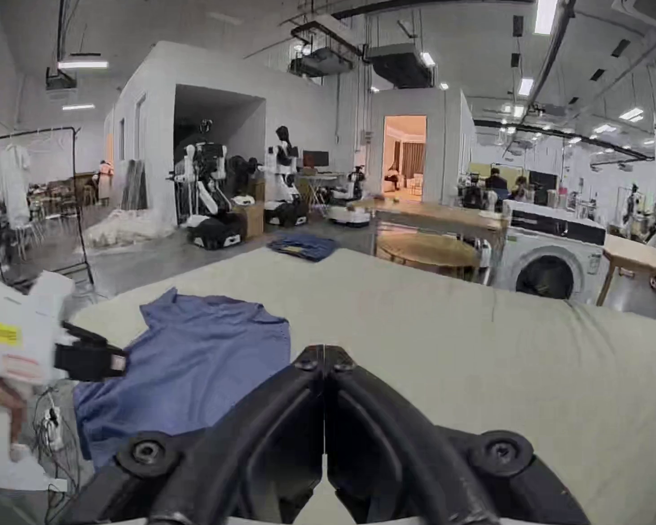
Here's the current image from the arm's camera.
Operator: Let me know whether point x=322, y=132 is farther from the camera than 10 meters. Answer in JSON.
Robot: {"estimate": false}
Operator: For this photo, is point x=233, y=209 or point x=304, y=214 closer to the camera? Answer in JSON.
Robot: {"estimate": "point x=233, y=209"}
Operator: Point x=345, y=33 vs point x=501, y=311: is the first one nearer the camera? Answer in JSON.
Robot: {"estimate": false}
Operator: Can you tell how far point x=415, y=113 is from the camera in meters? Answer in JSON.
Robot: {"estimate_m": 5.28}
